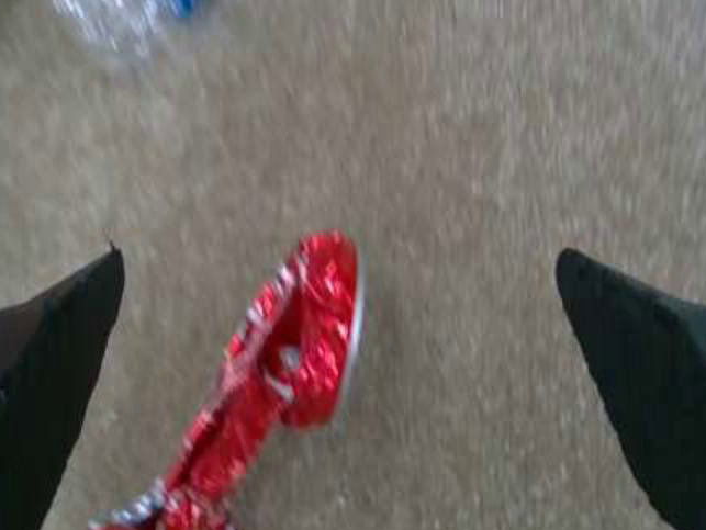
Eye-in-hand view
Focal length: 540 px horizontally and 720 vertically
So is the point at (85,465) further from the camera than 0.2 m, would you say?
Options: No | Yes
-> Yes
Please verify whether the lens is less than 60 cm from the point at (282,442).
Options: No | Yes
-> Yes
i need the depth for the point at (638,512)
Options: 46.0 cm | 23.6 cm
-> 23.6 cm
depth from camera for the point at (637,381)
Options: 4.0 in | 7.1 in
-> 4.0 in
